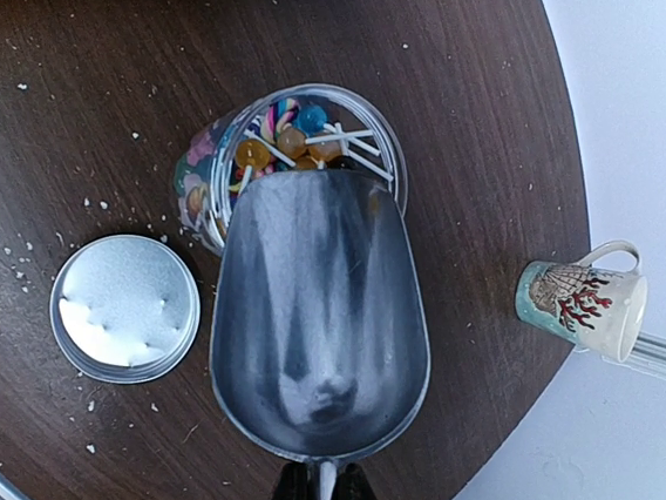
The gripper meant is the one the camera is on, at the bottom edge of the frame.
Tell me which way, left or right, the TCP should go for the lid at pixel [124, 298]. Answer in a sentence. For the lid at pixel [124, 298], it's left.
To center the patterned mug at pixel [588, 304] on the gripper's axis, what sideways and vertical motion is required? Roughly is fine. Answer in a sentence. Aligning the claw with the patterned mug at pixel [588, 304] in the tool frame takes 0.27 m right and 0.08 m down.
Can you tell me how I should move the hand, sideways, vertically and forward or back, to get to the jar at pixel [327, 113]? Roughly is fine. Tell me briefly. Should be 0.00 m right, 0.08 m up and 0.12 m forward.
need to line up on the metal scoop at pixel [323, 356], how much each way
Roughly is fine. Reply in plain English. 0.00 m left and 0.03 m up to line up with the metal scoop at pixel [323, 356].
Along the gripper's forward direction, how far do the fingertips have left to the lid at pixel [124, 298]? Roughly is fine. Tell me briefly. 0.12 m.
